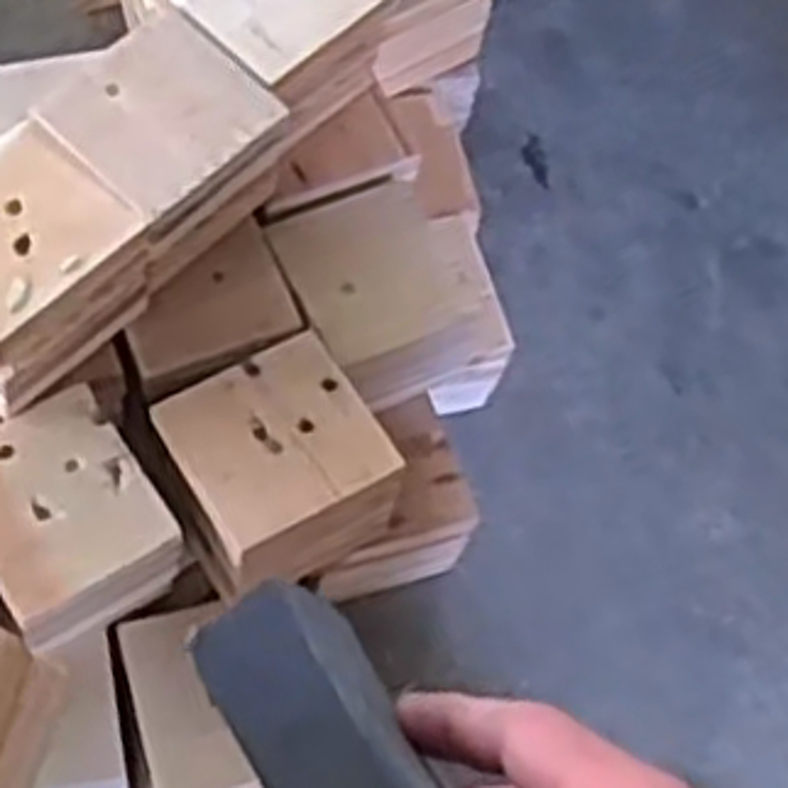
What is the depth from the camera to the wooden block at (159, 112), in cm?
72.2
